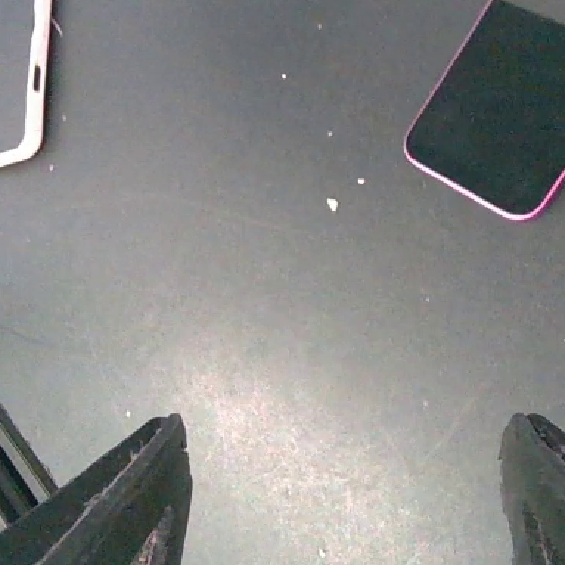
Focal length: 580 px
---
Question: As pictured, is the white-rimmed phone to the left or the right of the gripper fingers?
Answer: Left.

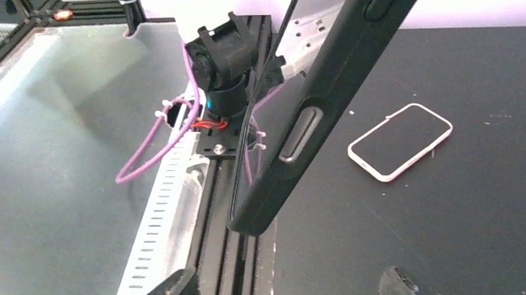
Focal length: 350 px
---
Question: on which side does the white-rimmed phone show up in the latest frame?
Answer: Right.

